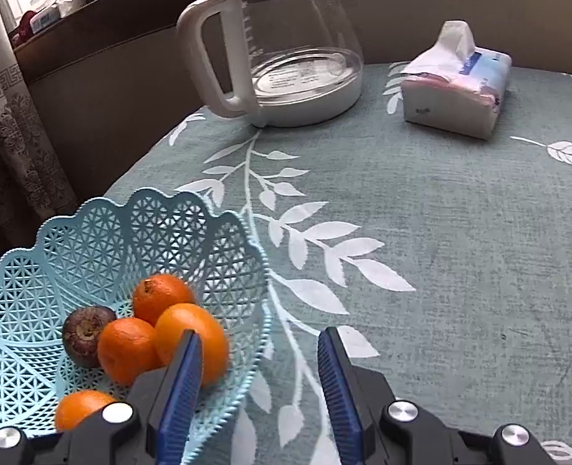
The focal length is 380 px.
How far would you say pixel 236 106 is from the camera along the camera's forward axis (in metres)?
0.385

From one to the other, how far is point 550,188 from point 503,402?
6.94 inches

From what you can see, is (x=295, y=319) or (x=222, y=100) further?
(x=222, y=100)

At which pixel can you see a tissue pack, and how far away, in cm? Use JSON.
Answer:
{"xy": [453, 88], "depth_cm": 30.5}

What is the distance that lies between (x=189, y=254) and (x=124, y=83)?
0.640 m

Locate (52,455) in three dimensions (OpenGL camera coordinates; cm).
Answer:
(-4.9, -4.8, -6.0)

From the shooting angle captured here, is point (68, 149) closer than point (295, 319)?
No

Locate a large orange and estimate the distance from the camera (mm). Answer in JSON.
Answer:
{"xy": [192, 318], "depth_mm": 189}

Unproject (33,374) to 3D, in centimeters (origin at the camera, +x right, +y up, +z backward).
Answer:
(-17.1, -9.7, -20.7)

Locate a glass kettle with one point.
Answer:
[282,36]

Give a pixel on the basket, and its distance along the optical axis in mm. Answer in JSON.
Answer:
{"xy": [113, 217], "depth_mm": 263}

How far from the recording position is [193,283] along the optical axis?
0.247 metres

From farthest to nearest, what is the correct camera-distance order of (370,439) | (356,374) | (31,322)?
(31,322) → (356,374) → (370,439)

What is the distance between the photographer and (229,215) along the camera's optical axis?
22.5 cm

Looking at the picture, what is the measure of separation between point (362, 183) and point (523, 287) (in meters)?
0.147

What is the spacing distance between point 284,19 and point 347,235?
240 millimetres

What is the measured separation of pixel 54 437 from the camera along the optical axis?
0.065m

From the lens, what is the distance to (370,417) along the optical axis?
7.6cm

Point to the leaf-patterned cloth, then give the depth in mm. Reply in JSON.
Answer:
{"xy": [481, 266], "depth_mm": 218}

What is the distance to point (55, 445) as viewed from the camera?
0.063 meters

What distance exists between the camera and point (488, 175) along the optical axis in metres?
0.270

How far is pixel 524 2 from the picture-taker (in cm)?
40.0
